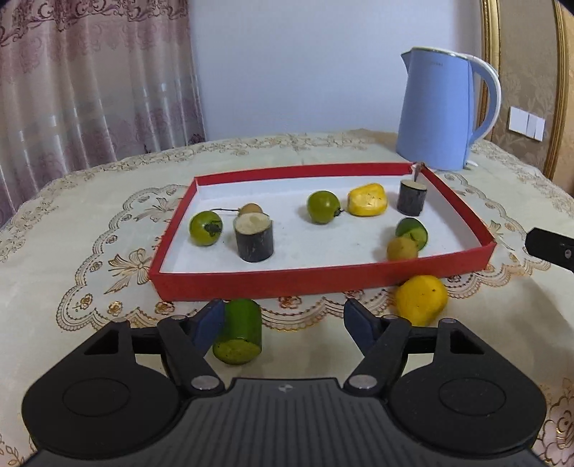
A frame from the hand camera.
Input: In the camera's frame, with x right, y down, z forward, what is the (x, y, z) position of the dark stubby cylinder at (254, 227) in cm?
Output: (-2.7, -0.9, 22.9)
